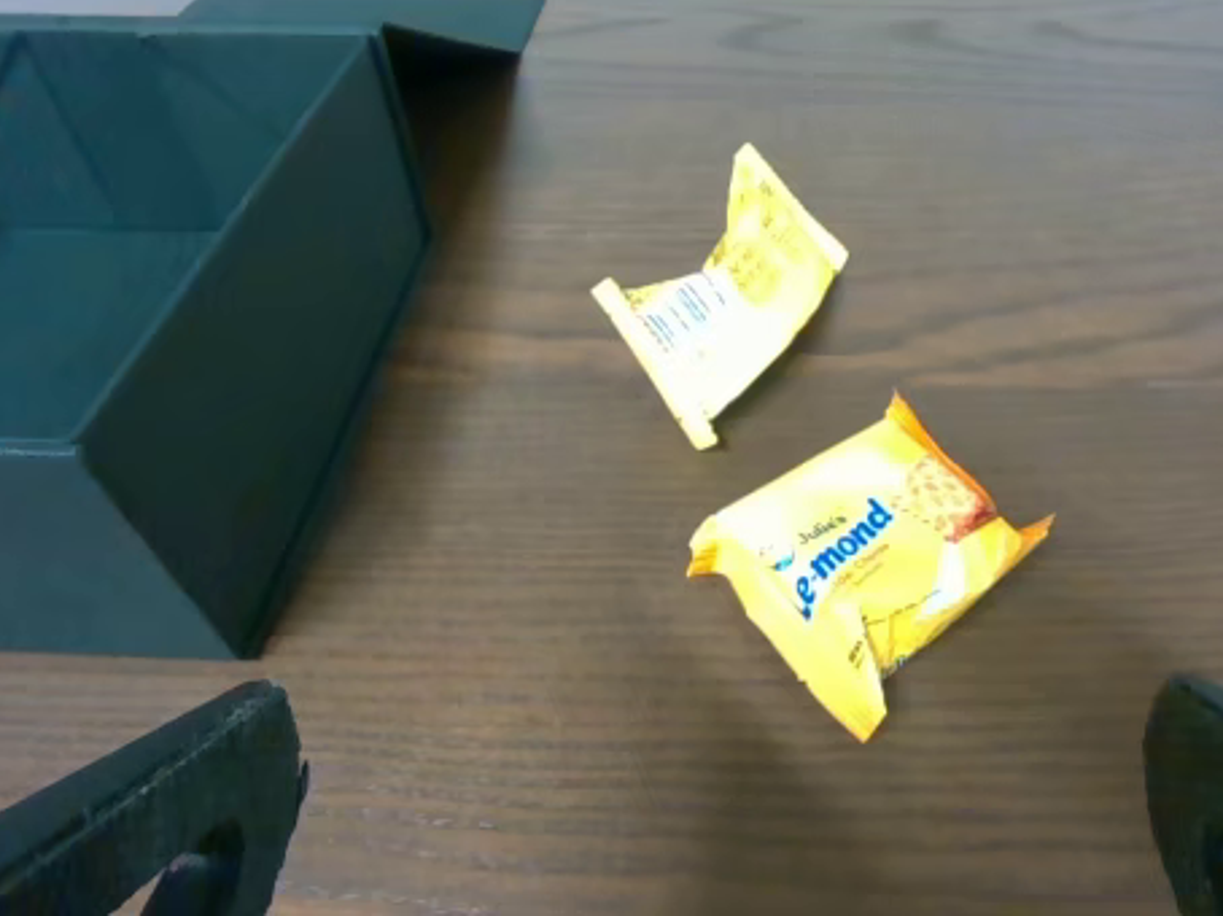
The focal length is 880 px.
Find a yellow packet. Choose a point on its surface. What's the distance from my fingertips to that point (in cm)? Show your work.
Where the fingertips would meet: pixel (706, 748), depth ≈ 9.5 cm
Yellow packet: pixel (868, 542), depth ≈ 20.6 cm
Ahead = object depth - fingertip depth = 20.6 - 9.5 = 11.1 cm
Right of the fingertips ≈ 3.8 cm
Down from the fingertips ≈ -0.8 cm
Straight-line distance = √(ahead² + right² + down²) = √(11.1² + 3.8² + (-0.8)²) = 11.8 cm
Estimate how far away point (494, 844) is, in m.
0.185
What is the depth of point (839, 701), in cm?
19.6
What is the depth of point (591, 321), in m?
0.301
